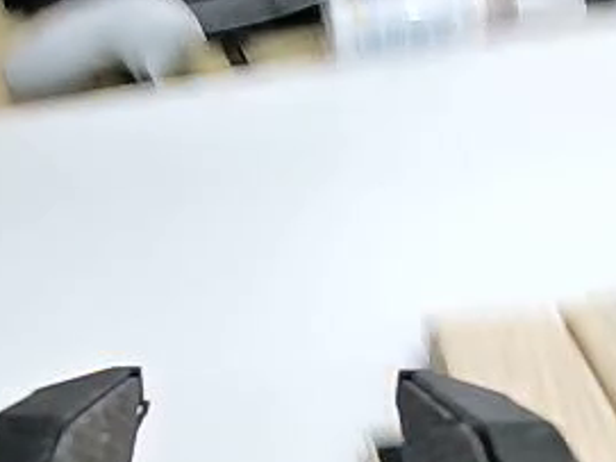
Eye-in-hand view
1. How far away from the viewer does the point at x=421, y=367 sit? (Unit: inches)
8.4 in.
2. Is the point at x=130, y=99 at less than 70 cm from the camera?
Yes.
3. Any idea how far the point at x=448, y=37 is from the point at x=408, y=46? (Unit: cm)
2.2 cm.
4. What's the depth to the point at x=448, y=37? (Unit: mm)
401 mm.
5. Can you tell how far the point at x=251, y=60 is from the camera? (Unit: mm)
437 mm.
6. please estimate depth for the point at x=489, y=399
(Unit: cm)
7.9 cm.
